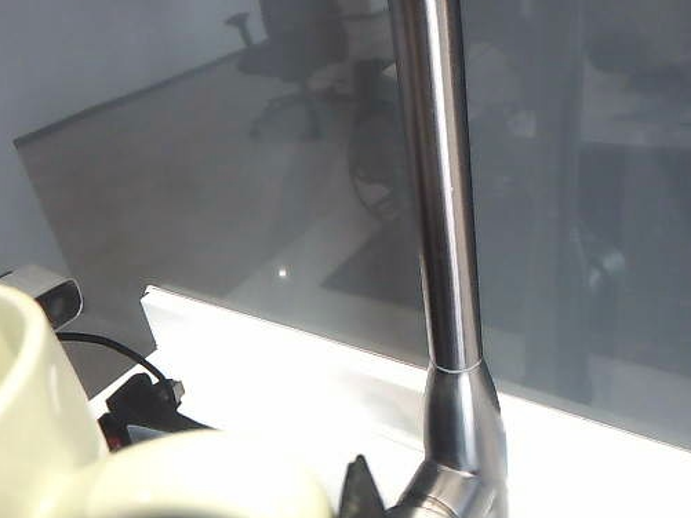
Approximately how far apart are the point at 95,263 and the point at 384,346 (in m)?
0.301

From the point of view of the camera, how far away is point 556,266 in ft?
1.031

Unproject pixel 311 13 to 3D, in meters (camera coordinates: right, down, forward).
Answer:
(-0.018, -0.127, 0.321)

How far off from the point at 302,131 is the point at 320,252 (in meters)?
0.083

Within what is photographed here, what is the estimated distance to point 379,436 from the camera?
1.459 feet

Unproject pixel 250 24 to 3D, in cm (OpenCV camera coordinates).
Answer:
(-5.2, -13.0, 34.7)

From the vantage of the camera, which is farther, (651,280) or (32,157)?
(32,157)

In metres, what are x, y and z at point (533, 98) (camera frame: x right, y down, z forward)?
(0.084, -0.072, 0.276)

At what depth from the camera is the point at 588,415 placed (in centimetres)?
35.4

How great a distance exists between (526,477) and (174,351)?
1.083ft

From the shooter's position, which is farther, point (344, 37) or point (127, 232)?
point (127, 232)

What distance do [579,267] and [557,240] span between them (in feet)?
0.059

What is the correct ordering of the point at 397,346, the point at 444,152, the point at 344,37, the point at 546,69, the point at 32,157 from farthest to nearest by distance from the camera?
the point at 32,157 → the point at 397,346 → the point at 344,37 → the point at 546,69 → the point at 444,152

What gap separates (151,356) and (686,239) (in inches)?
18.59

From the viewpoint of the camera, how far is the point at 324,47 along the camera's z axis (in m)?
0.327

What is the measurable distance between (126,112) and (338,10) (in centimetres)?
20.2

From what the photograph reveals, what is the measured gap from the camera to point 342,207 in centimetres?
37.7

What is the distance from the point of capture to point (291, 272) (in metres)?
0.436

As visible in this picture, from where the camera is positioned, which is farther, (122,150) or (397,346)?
(122,150)

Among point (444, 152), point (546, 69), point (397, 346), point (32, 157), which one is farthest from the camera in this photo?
point (32, 157)

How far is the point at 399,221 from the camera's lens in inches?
14.08

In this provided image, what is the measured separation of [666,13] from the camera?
230 millimetres

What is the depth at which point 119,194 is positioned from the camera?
503 mm
